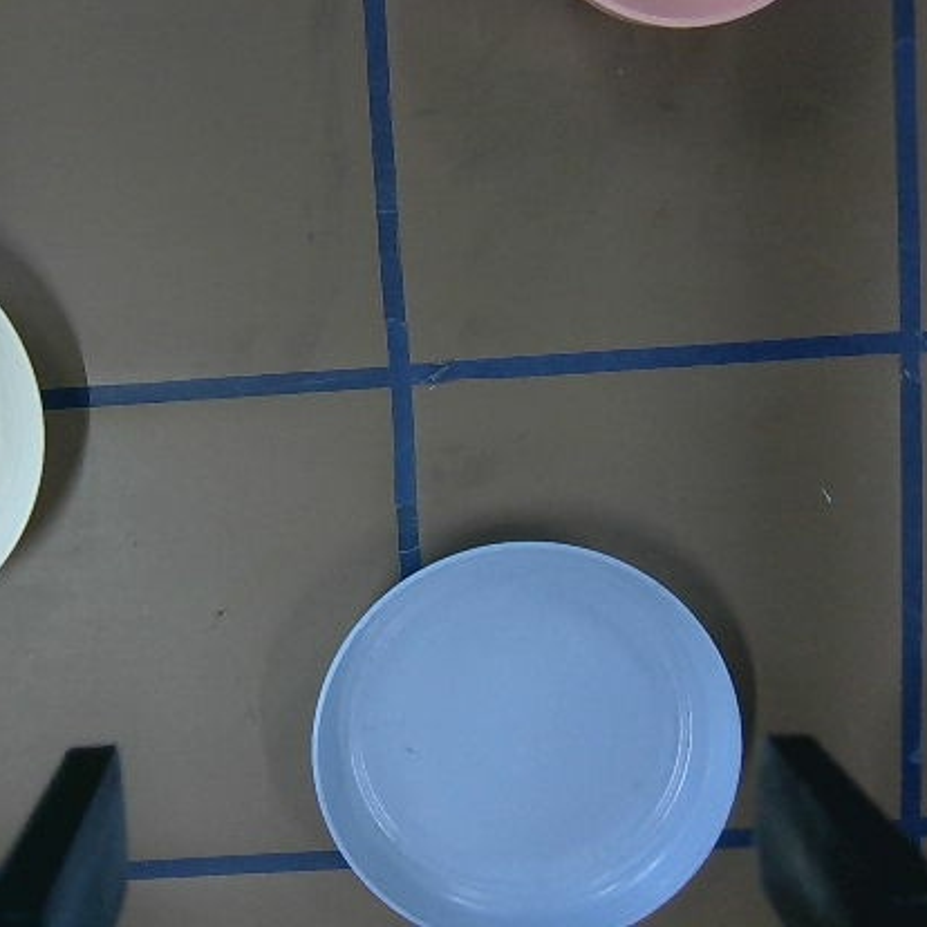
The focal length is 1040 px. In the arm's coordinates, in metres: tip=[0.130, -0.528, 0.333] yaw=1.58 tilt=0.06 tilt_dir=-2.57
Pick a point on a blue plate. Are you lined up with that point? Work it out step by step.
Blue plate: at (527, 731)
Where the gripper would land: (405, 478)
Offset right in the image ≈ 0.059 m
Offset up in the image ≈ -0.126 m
Image right, in the arm's axes = (cos(yaw), sin(yaw)) = (cos(1.58), sin(1.58)) = (-0.009, 1.000)
Image up, in the arm's axes = (-sin(yaw), cos(yaw)) = (-1.000, -0.009)
Move = offset right × image right + offset up × image up = 0.059 × (-0.009, 1.000) + (-0.126) × (-1.000, -0.009) = (0.125, 0.060) m
Target = tip + move = (0.130, -0.528) + (0.125, 0.060) = (0.255, -0.468) m
Length of the move = √(0.125² + 0.060²) = 0.139 m
Lined up (within 0.02 m)? 0.139 ≥ 0.02, so no
